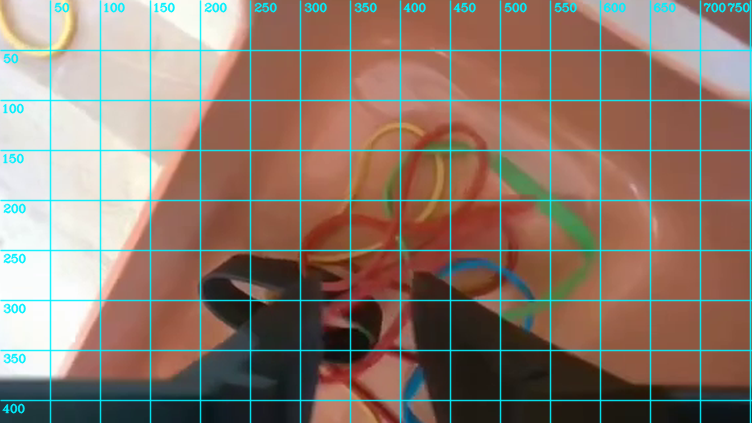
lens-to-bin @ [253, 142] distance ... 13.4 centimeters
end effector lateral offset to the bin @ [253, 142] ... left 3.4 centimeters
